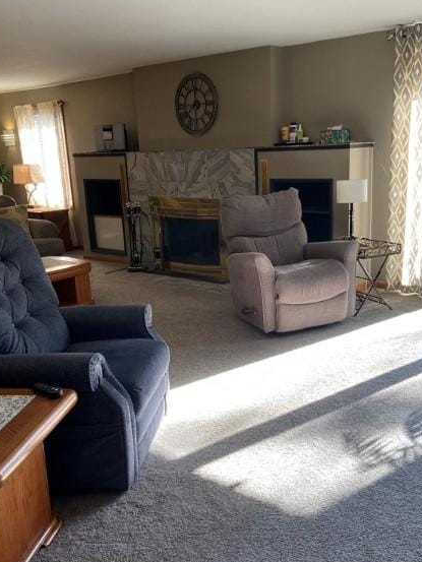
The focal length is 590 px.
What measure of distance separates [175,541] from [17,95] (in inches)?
332

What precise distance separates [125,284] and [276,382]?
321 cm

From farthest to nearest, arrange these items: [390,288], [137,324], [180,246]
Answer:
1. [180,246]
2. [390,288]
3. [137,324]

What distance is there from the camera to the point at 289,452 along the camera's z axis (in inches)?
105

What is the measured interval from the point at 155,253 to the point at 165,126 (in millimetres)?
1479

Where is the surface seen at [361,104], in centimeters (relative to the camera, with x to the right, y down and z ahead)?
(139, -164, 548)

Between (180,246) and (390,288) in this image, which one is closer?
(390,288)

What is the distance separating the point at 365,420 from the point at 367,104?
3.47m

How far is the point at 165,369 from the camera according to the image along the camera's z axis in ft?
9.42

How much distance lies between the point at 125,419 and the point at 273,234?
2876 mm

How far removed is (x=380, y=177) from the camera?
215 inches

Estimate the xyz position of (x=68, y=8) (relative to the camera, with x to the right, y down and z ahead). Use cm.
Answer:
(-94, -180, 399)

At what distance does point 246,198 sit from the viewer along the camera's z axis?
4882 millimetres

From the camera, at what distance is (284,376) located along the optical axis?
3596 mm

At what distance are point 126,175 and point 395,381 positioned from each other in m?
4.84

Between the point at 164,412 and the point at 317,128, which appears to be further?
the point at 317,128

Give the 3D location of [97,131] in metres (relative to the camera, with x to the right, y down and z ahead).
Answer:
(-1.43, -1.88, 7.55)

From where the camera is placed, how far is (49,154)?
879 centimetres

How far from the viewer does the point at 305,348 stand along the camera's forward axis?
411 cm

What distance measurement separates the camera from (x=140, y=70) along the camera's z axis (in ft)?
23.1

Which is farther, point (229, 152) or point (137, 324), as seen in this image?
point (229, 152)

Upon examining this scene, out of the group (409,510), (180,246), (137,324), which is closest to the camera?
(409,510)

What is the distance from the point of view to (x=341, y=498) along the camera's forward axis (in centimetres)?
230
